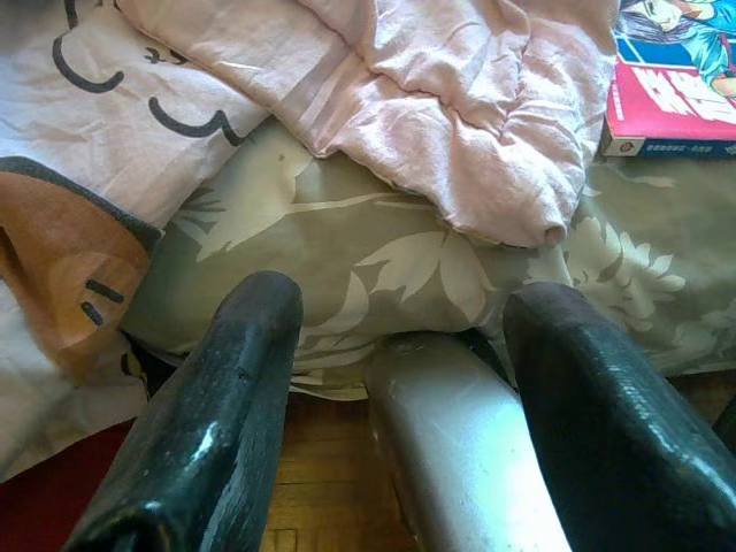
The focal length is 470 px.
The spot at pixel (627,150) is how far from the spot at pixel (558,93)? (in cm) Tell me briefly. Answer: approx 4.9 centimeters
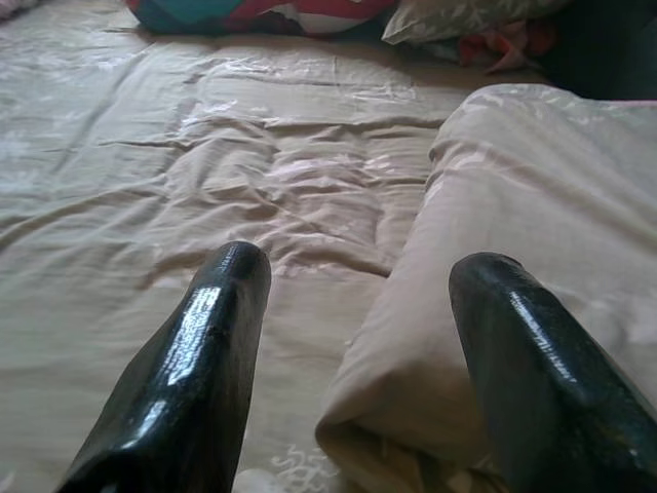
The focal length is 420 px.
The spot at pixel (100,326) is how far from the spot at pixel (291,472)? (in cm) Tell me briefly. Answer: approx 22.7 centimeters
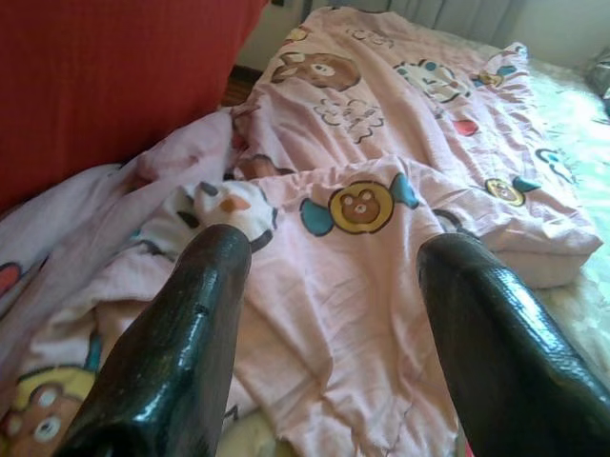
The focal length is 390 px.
The spot at pixel (23,20) is how far from the spot at pixel (122,313)? (in cm) Tell me briefly. Answer: approx 22.0 centimeters
